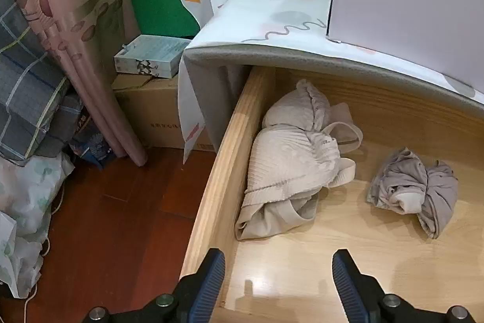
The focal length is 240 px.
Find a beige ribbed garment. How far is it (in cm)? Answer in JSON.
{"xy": [295, 159], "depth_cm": 19.4}
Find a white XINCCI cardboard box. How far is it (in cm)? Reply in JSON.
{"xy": [424, 17], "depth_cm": 10.5}
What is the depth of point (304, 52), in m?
0.14
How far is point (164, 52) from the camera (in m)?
0.46
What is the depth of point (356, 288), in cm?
8.3
